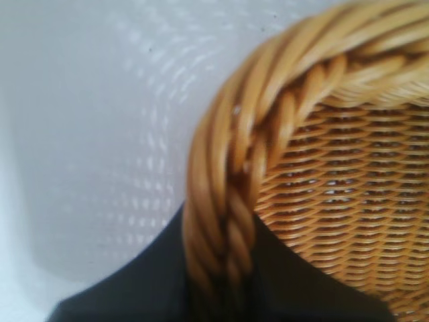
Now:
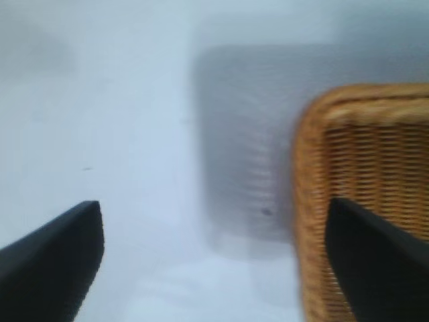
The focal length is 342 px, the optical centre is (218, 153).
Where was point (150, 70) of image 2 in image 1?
out of view
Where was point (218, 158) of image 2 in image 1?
[39, 153]
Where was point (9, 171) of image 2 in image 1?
out of view
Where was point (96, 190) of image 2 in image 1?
out of view
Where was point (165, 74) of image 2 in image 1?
out of view
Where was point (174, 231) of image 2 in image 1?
out of view
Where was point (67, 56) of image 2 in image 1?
out of view
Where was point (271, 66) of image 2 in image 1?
out of view
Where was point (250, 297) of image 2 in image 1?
out of view
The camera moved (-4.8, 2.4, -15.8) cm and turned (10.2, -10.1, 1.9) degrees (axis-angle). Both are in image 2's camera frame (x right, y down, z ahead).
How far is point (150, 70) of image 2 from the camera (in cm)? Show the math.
Match in image 1: out of view, so can't triangulate
Depth: about 28.7 cm
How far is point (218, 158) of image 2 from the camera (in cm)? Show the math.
Match in image 1: (39, 153)
Lens distortion: small
Without the rotation = (39, 153) rotated by (-10.2, 10.1, -1.9) degrees = (109, 217)
Shift in x = 109 - 218 = -109 px
Pixels from centre = 109 - 218 = -109 px
Depth = (focal length * move right - pixels from centre * move ahead) / shift = (342 * (-4.8) - (-109) * (-15.8)) / (-109) = (-1641.6 - 1722.2) / (-109) = -3363.8 / (-109) = 30.9 cm
